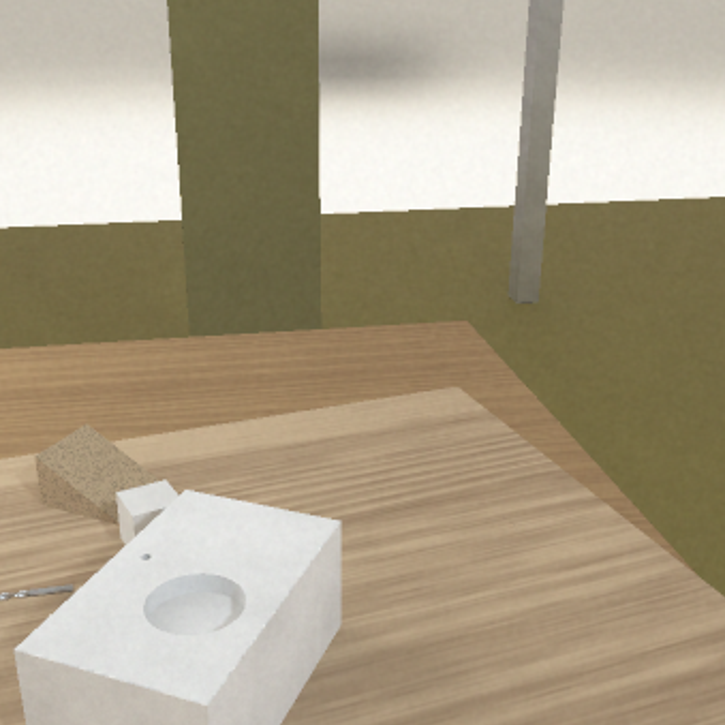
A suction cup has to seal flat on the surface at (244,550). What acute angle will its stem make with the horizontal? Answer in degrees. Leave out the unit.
90
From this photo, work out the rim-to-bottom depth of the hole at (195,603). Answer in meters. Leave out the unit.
0.010
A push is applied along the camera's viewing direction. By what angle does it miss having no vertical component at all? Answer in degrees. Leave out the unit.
22
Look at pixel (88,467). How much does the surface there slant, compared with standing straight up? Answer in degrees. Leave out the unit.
61
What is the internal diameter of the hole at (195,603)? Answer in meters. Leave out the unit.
0.043
